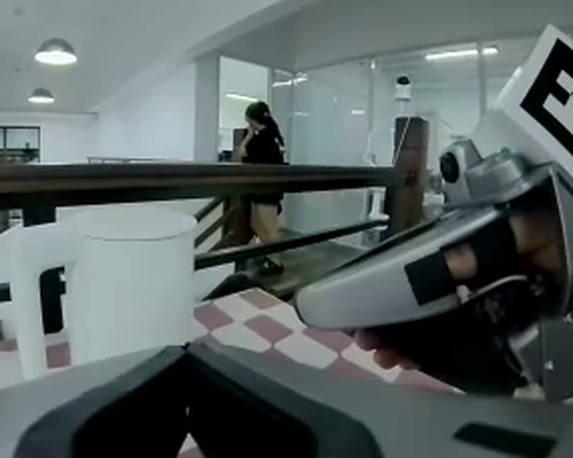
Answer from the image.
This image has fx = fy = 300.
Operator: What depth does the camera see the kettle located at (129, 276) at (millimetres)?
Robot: Somewhere near 233 mm.
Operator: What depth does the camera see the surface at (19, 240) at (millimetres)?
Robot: Somewhere near 173 mm.
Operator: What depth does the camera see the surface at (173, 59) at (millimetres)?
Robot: Somewhere near 2868 mm.
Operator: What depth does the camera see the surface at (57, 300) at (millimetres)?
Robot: Somewhere near 458 mm.
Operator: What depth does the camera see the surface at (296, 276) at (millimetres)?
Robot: Somewhere near 3062 mm.
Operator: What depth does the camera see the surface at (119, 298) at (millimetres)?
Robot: Somewhere near 233 mm.
